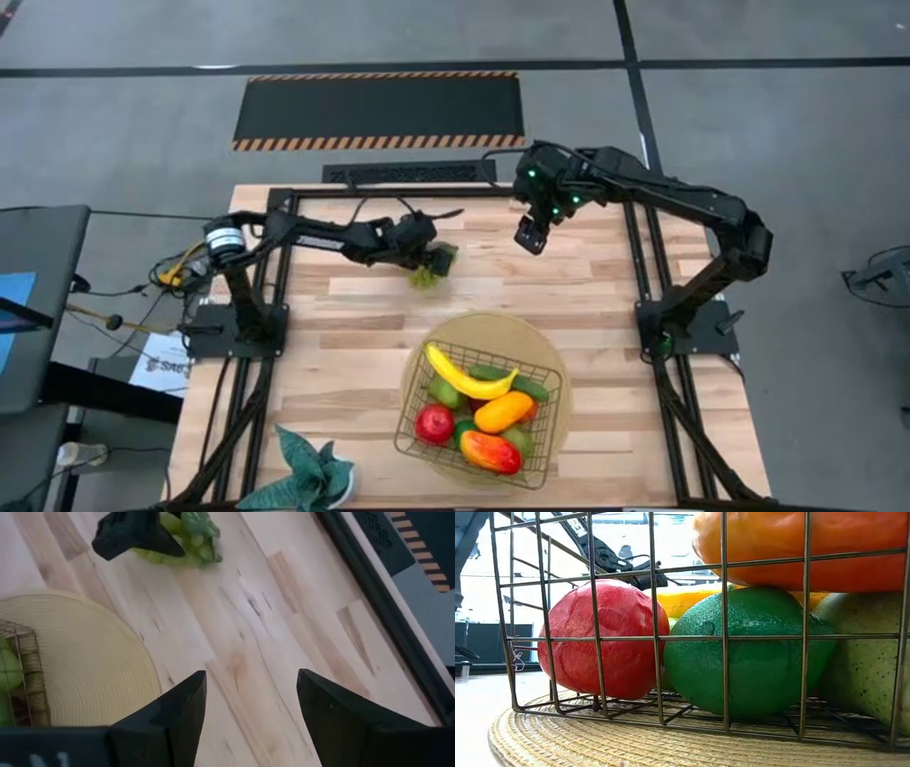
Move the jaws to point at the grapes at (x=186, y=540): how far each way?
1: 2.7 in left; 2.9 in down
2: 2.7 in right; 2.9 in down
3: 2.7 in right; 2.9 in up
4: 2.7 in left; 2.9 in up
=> 4
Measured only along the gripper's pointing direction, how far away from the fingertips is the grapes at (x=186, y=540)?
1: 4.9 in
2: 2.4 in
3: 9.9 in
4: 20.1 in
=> 3
